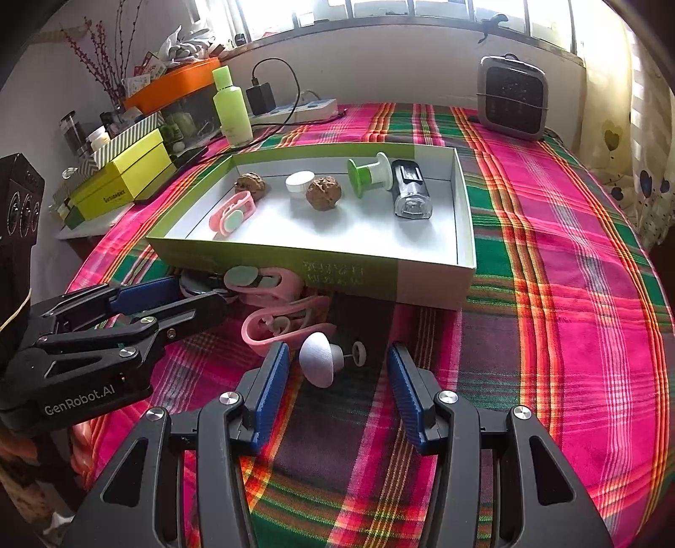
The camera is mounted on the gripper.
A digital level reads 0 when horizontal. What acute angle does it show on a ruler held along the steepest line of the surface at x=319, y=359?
Around 31°.

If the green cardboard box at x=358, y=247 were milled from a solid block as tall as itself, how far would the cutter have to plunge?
Around 0.035 m.

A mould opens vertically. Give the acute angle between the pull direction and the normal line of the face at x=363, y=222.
Around 1°.

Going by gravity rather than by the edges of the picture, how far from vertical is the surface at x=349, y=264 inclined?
Around 4°.

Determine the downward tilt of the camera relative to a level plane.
Around 49°.

